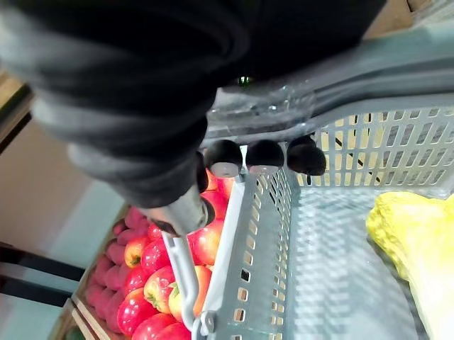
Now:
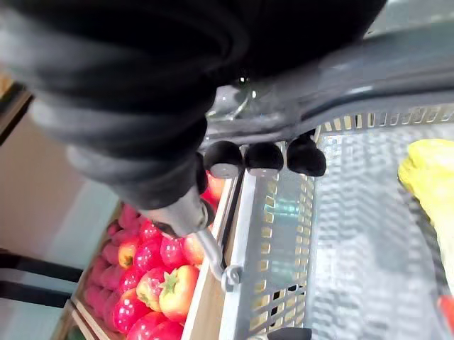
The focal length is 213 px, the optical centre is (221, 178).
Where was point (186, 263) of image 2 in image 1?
[197, 264]
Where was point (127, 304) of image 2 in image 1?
[132, 304]
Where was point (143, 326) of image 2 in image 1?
[149, 328]
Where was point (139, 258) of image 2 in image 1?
[147, 258]
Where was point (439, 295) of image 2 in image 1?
out of view
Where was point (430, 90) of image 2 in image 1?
on the gripper
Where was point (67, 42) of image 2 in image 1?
on the gripper
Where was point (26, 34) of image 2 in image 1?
on the gripper
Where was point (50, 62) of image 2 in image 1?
on the gripper
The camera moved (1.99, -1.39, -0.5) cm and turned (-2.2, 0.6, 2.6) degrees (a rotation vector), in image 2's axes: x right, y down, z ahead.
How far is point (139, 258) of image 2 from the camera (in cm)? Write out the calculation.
In image 1: (147, 258)
Lens distortion: small
With the camera's turn undone = (147, 258) rotated by (2.2, -0.6, -2.6) degrees = (149, 252)
Parallax in x = 149 - 139 = 10 px
Pixels from centre = 149 - 221 = -72 px
Depth = (focal length * move right - pixels from centre * move ahead) / parallax = (213 * 1.99 - (-72) * (-0.5)) / 10 = (423.87 - 36) / 10 = 387.87 / 10 = 38.8 cm
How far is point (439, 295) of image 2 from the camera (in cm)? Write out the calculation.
In image 1: out of view, so can't triangulate
Depth by eye: about 19.6 cm
